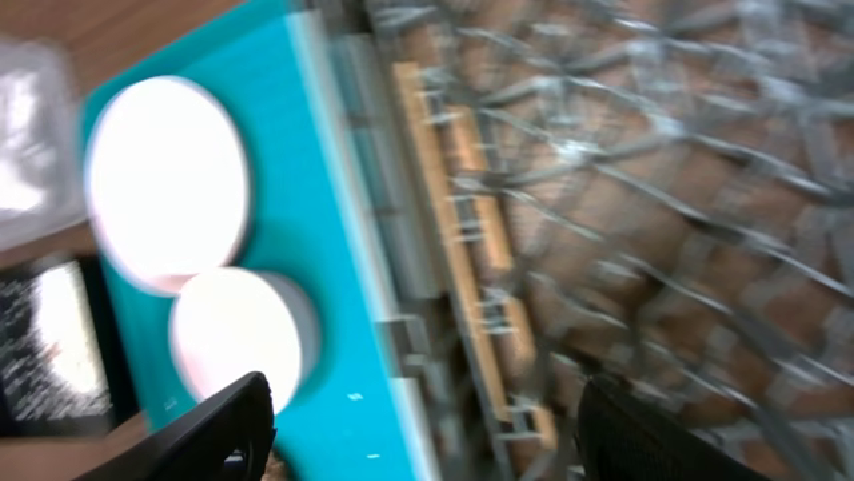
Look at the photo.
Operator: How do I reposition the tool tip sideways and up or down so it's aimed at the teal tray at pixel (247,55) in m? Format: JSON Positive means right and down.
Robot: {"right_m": -0.145, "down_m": -0.061}
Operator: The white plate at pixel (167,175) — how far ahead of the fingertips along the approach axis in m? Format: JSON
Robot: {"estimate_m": 0.307}
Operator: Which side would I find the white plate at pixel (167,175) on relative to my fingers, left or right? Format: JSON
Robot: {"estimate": "left"}
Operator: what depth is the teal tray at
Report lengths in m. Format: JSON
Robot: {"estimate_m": 0.349}
